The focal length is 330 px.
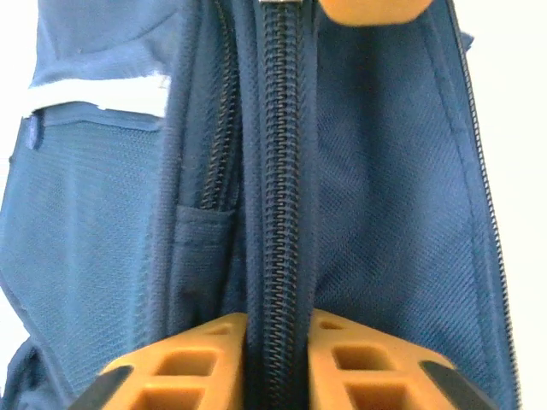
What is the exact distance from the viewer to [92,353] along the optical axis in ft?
0.419

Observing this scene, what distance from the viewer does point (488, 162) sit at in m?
0.136

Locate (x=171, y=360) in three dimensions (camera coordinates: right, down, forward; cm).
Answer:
(-2.0, 3.2, 6.8)

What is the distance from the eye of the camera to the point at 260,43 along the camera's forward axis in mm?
74

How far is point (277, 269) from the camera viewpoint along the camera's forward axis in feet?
0.240

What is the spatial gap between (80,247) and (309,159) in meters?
0.130

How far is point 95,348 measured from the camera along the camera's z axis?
12.7 centimetres

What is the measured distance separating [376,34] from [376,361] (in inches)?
4.57

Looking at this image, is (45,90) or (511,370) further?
(45,90)

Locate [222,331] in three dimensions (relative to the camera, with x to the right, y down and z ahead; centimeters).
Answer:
(-1.1, 3.0, 7.7)

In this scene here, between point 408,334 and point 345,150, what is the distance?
66 millimetres

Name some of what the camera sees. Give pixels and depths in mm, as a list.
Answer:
- zip track (279, 171): 73 mm

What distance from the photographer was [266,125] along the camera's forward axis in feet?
0.240

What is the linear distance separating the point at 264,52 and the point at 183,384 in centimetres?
6.9

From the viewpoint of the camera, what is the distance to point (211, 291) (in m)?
0.094

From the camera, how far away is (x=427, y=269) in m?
0.111

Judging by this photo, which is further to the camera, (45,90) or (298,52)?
(45,90)

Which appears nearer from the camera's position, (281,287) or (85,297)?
(281,287)
